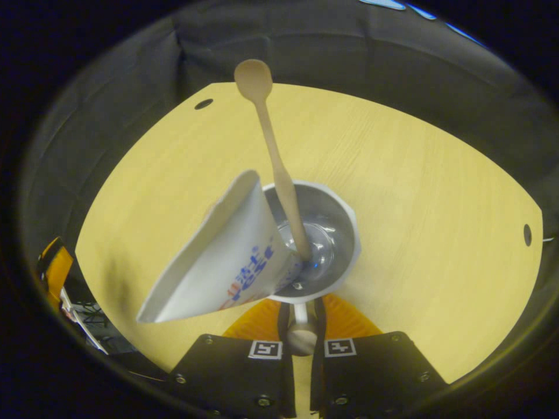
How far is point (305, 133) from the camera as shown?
0.314 metres

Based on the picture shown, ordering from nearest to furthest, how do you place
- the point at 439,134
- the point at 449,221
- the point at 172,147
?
the point at 449,221, the point at 439,134, the point at 172,147

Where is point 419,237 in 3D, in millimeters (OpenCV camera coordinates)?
(194, 44, 206)

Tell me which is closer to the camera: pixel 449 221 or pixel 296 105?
pixel 449 221

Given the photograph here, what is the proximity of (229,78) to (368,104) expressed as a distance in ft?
1.774

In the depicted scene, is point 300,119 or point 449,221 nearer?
point 449,221

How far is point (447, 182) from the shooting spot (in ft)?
0.742

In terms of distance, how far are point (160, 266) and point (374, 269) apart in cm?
33.4

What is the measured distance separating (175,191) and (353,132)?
35.4 cm

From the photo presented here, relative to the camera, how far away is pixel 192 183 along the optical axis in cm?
31.3

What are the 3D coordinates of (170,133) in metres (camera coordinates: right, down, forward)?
(-0.304, -0.233, 0.408)

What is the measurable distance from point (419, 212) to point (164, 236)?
0.417m

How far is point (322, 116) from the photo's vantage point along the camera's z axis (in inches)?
12.97

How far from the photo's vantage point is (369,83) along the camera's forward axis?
32.3 cm

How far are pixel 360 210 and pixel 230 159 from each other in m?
0.236

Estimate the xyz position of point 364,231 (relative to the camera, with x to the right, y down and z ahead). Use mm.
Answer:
(112, 33, 229)

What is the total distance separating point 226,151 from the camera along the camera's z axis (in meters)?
0.328

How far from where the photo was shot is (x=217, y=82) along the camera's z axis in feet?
1.850

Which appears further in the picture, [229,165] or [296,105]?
[296,105]

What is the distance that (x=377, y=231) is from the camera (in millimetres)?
225

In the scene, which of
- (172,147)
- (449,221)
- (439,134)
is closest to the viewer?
(449,221)

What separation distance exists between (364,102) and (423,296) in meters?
0.459

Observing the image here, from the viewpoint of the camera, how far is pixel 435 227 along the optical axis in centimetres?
20.5
